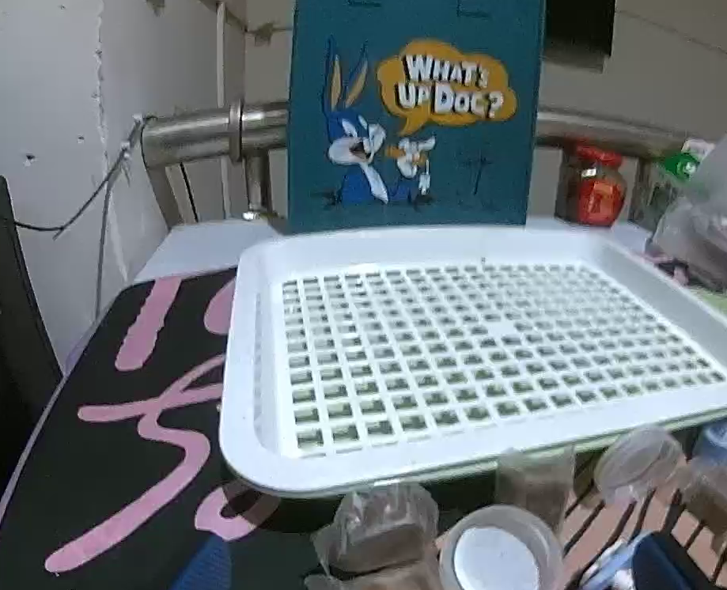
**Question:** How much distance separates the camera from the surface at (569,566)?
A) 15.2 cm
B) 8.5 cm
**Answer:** A

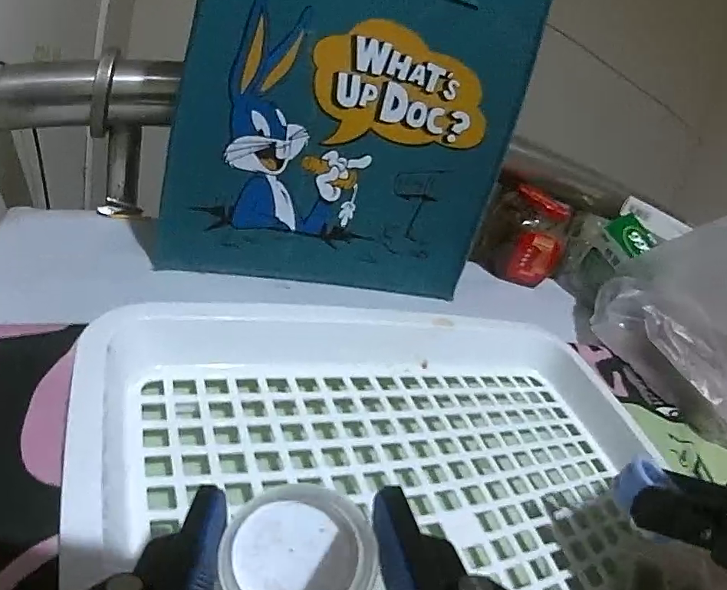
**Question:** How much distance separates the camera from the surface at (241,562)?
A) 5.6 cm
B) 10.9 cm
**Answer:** B

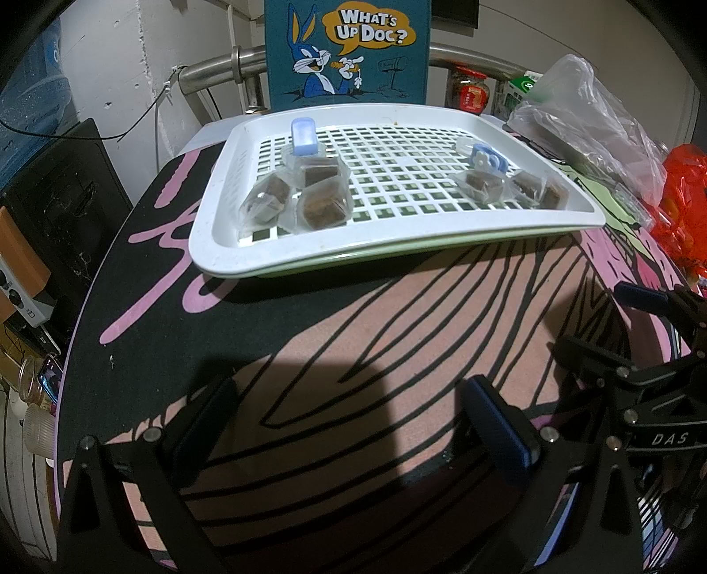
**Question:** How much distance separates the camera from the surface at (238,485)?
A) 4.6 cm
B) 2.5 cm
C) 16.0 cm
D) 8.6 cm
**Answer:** D

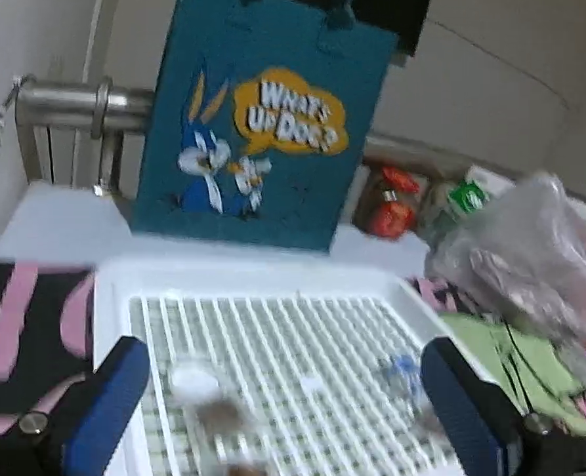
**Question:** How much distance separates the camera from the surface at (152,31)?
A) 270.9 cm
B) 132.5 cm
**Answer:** B

